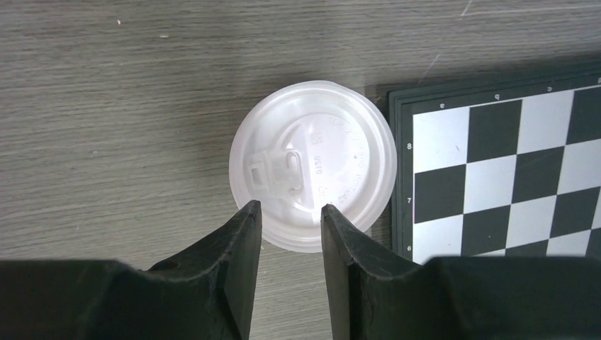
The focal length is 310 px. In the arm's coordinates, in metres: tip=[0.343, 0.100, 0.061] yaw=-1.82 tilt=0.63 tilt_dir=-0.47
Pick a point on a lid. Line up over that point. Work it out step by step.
Lid: at (314, 152)
Spot straight below the gripper: (283, 193)
Offset right in the picture ~ 0.017 m
Offset up in the picture ~ 0.023 m
Picture right, in the arm's axes = (cos(yaw), sin(yaw)) = (cos(-1.82), sin(-1.82)) = (-0.247, -0.969)
Picture up, in the arm's axes = (-sin(yaw), cos(yaw)) = (0.969, -0.247)
Move = offset right * picture right + offset up * picture up = 0.017 * (-0.247, -0.969) + 0.023 * (0.969, -0.247) = (0.018, -0.022) m
New position = tip + move = (0.343, 0.100) + (0.018, -0.022) = (0.361, 0.078) m
Length of the move = sqrt(0.018**2 + (-0.022)**2) = 0.028 m
Lined up before the move (within 0.02 m)? 0.028 >= 0.02, so no
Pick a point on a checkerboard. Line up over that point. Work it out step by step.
Checkerboard: at (500, 183)
Spot straight below the gripper: (283, 193)
Offset right in the picture ~ 0.143 m
Offset up in the picture ~ -0.002 m
Picture right, in the arm's axes = (cos(yaw), sin(yaw)) = (cos(-1.82), sin(-1.82)) = (-0.247, -0.969)
Picture up, in the arm's axes = (-sin(yaw), cos(yaw)) = (0.969, -0.247)
Move = offset right * picture right + offset up * picture up = 0.143 * (-0.247, -0.969) + (-0.002) * (0.969, -0.247) = (-0.037, -0.138) m
New position = tip + move = (0.343, 0.100) + (-0.037, -0.138) = (0.306, -0.038) m
Length of the move = sqrt((-0.037)**2 + (-0.138)**2) = 0.143 m
Lined up before the move (within 0.02 m)? 0.143 >= 0.02, so no
